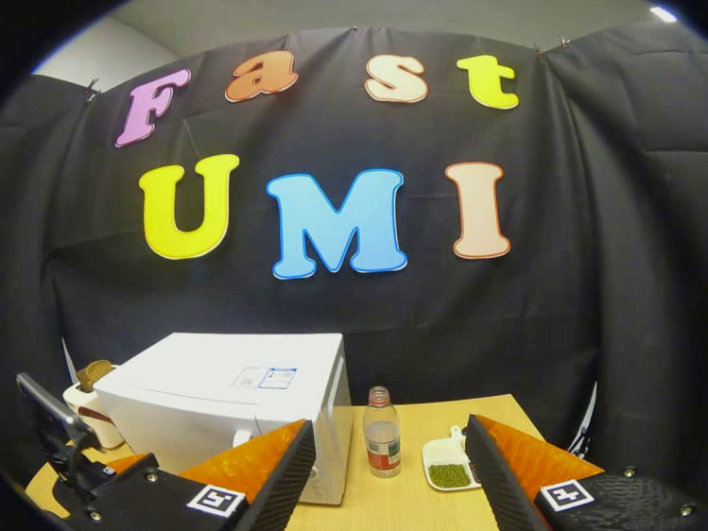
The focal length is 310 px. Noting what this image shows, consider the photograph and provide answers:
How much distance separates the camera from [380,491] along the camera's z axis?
0.365 m

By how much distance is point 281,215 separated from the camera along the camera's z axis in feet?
2.424

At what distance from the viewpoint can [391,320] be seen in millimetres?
740

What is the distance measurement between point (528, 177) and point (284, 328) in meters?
0.810

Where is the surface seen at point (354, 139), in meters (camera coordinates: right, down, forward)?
(-0.005, -0.376, 0.732)

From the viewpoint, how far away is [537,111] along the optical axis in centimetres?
70.1

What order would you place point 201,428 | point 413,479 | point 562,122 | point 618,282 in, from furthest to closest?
point 562,122 → point 618,282 → point 413,479 → point 201,428

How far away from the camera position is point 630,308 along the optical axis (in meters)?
0.499

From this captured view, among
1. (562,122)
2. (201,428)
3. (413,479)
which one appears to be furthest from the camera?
(562,122)

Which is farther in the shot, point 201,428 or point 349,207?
point 349,207

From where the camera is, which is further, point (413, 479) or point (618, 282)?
point (618, 282)

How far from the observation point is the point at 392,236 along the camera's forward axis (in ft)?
2.417

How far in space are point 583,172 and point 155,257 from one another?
4.074 feet

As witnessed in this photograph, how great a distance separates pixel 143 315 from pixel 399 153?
0.897 meters

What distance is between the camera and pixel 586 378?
0.636 m

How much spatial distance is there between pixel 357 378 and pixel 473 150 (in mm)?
761

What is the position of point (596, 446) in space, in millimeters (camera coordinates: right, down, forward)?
(676, 562, 492)

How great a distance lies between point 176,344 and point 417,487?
55.0 centimetres

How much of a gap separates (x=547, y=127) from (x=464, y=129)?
28.5 centimetres

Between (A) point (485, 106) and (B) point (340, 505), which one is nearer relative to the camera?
(B) point (340, 505)

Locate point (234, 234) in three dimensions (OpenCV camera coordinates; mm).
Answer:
(-309, -95, 742)

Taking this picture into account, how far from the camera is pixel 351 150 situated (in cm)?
73.3

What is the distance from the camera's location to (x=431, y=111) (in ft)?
2.382
